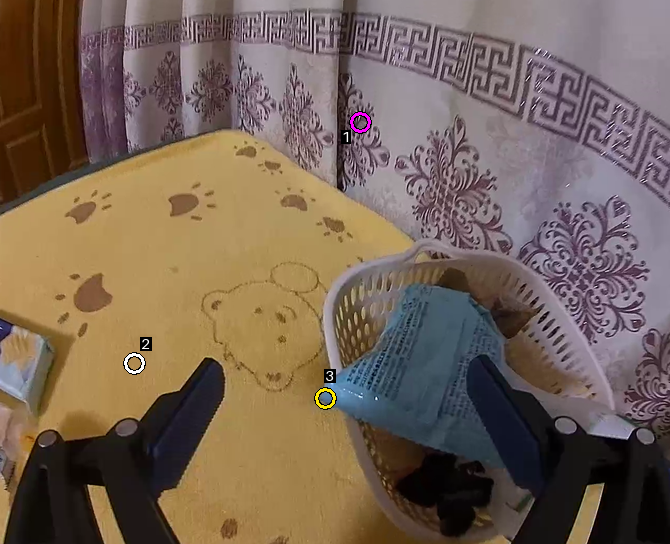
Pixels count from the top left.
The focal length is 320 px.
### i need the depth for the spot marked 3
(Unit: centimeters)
The depth is 12.6 cm.

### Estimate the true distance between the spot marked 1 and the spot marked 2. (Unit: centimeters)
Around 30.6 cm, point to point.

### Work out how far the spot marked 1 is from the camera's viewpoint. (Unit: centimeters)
The camera is 31.4 cm from the spot marked 1.

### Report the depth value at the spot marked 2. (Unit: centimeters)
The spot marked 2 sits about 18.7 cm away.

